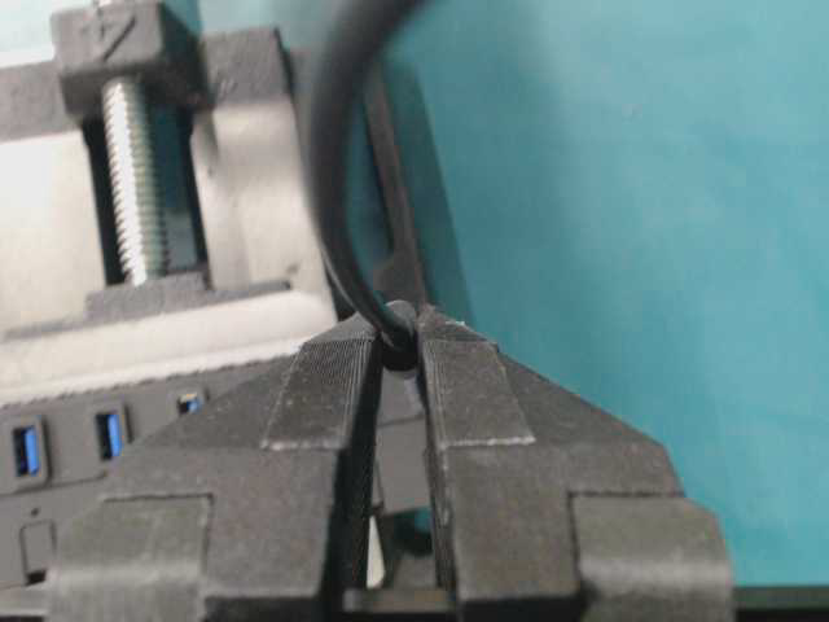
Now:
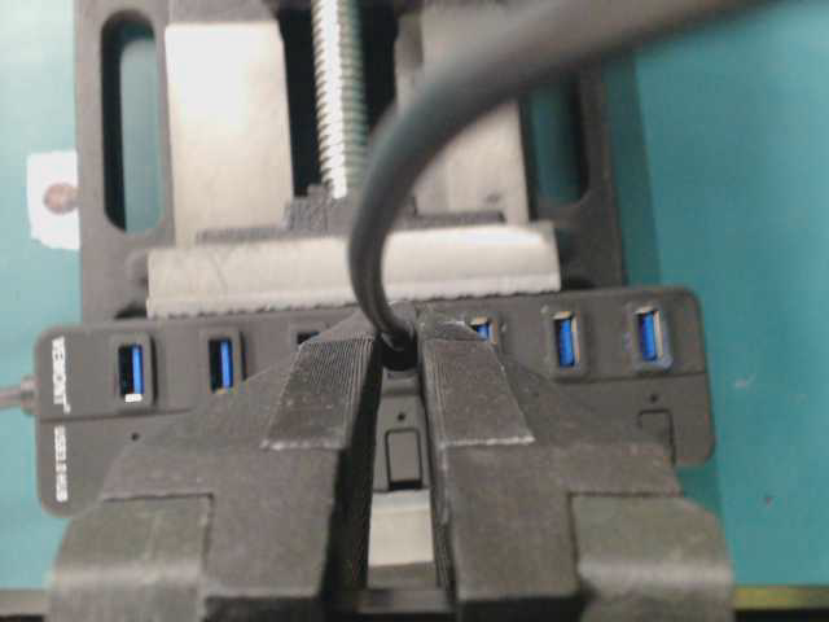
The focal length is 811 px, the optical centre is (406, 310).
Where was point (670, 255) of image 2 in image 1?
[482, 301]
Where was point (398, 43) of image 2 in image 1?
[193, 137]
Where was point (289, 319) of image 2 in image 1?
[89, 402]
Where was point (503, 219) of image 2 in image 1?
[289, 288]
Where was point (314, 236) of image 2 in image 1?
[110, 322]
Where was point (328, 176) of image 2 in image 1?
[127, 266]
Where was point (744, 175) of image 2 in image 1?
[543, 220]
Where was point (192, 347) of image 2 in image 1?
out of view
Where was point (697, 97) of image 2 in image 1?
[492, 155]
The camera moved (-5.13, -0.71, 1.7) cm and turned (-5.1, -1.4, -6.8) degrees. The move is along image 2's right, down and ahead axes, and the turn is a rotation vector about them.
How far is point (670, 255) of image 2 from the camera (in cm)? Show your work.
Same point in image 1: (482, 301)
Lens distortion: small
Corrected for the turn = (482, 301) rotated by (5.1, 1.4, 6.8) degrees = (507, 239)
Parallax in x = 507 - 670 = -163 px
Pixels from centre = 507 - 406 = 101 px
Depth = (focal length · move right - pixels from centre · move ahead) / parallax = (811 · (-5.13) - 101 · 1.7) / (-163) = (-4160.43 - 171.7) / (-163) = -4332.13 / (-163) = 26.6 cm
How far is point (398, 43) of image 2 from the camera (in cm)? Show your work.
Same point in image 1: (193, 137)
Lens distortion: small
Corrected for the turn = (193, 137) rotated by (5.1, 1.4, 6.8) degrees = (236, 38)
Parallax in x = 236 - 398 = -162 px
Pixels from centre = 236 - 406 = -170 px
Depth = (focal length · move right - pixels from centre · move ahead) / parallax = (811 · (-5.13) - (-170) · 1.7) / (-162) = (-4160.43 - (-289)) / (-162) = -3871.43 / (-162) = 23.9 cm
